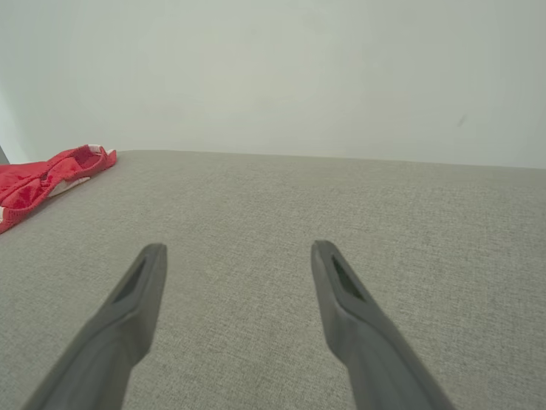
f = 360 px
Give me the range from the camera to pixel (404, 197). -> 31.3 cm.
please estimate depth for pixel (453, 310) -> 19.7 cm.
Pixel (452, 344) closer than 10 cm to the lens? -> No.
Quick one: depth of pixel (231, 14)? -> 59.5 cm.
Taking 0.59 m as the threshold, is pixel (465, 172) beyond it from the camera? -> No.
